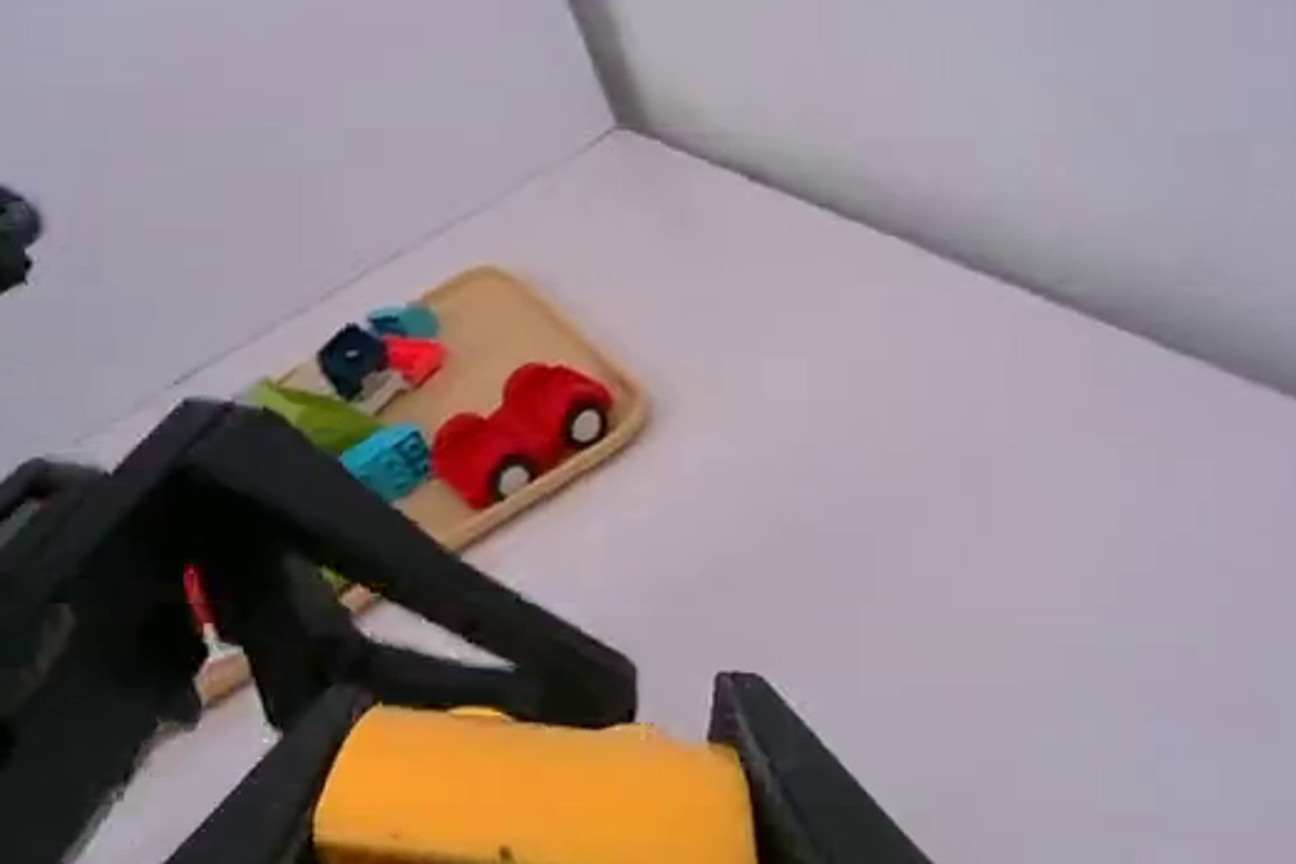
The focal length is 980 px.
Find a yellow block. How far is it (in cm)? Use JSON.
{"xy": [537, 793], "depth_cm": 7.2}
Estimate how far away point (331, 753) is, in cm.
7.6
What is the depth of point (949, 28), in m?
0.473
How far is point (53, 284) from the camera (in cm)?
73.8
